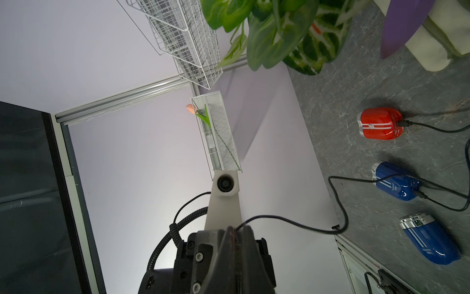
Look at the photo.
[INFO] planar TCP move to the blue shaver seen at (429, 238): 31 centimetres to the right and 16 centimetres down.
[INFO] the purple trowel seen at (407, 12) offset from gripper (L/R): 23 centimetres to the right.
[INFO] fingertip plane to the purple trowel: 21 centimetres.
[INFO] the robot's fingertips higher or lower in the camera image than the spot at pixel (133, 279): Higher.
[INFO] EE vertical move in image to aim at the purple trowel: Up.
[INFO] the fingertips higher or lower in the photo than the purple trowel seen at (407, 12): Lower.
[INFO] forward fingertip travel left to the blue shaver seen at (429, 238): 11 centimetres.
